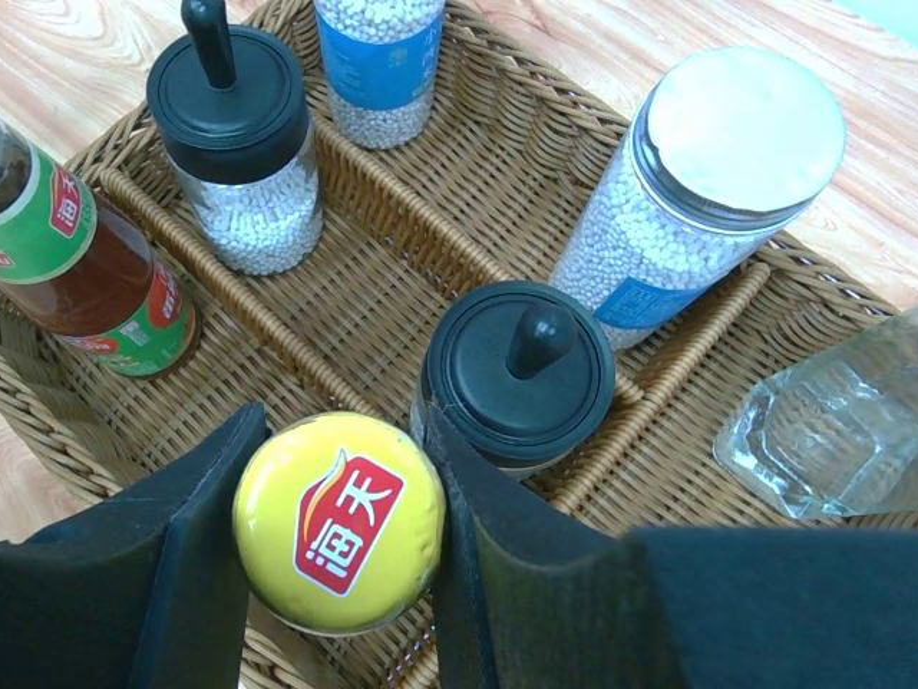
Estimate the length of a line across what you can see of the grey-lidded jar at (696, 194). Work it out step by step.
Physical size ≈ 5.6 cm
Endpoints: (630, 127), (752, 250)
Size in the image = √((752 - 630)² + (250 - 127)²) = 173 px
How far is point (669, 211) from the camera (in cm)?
19.1
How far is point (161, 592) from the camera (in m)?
0.07
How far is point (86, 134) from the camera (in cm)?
37.5
